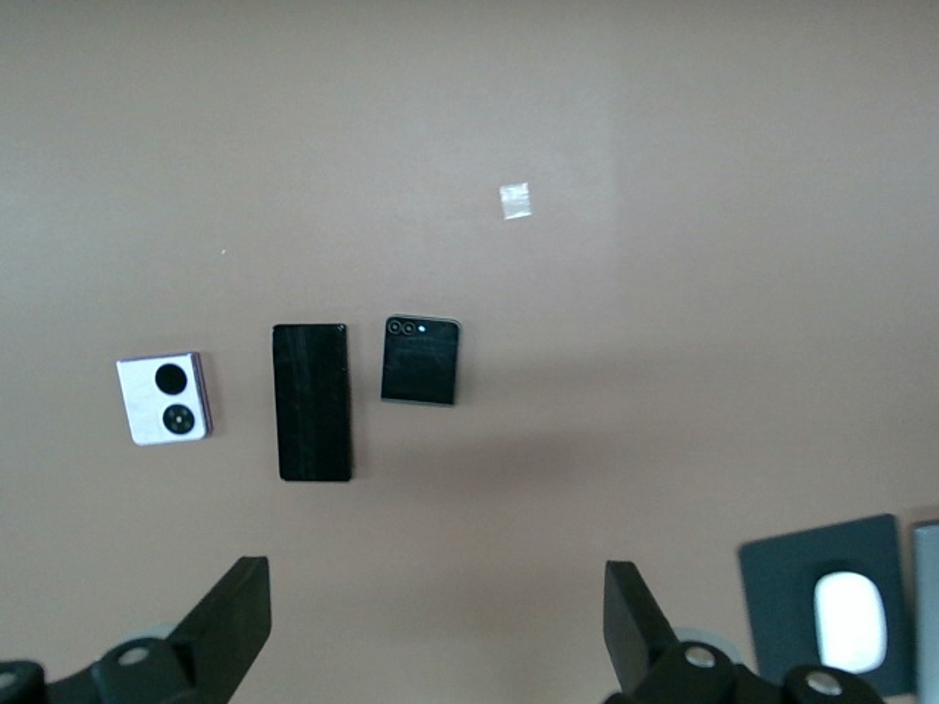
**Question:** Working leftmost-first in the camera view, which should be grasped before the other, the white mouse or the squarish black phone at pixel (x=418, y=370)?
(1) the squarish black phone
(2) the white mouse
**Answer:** 1

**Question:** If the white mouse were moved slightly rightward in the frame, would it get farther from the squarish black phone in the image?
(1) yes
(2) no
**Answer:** 1

